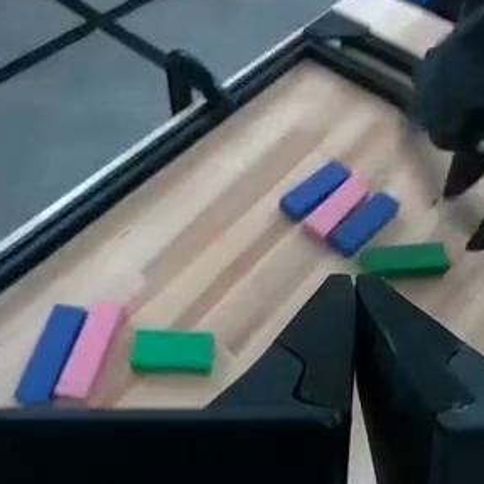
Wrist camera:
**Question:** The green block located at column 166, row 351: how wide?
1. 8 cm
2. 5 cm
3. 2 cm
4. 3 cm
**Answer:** 4

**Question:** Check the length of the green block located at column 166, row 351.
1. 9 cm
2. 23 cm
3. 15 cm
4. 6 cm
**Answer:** 4

